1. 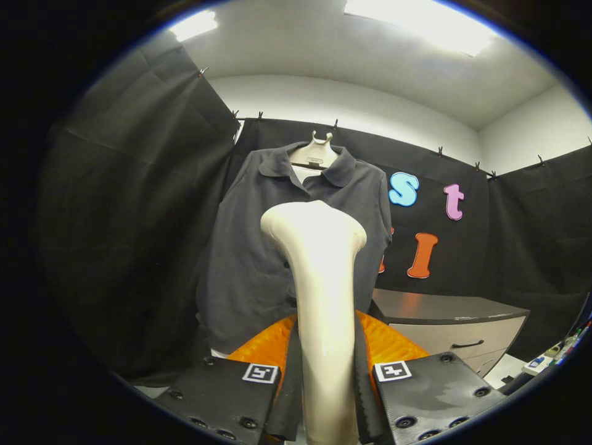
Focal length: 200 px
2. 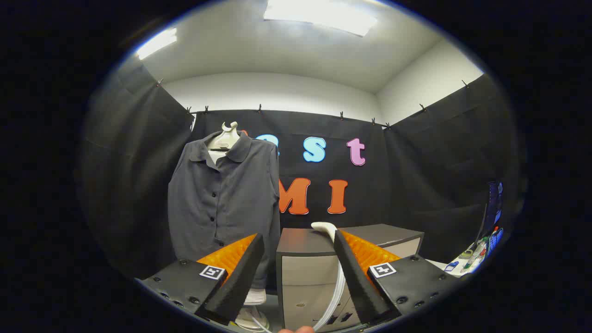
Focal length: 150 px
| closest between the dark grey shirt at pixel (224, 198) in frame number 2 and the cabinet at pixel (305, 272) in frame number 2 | The cabinet |
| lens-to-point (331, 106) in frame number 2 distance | 86.8 inches |
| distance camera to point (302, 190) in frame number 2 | 46.7 inches |
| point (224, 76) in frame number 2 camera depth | 83.6 inches |
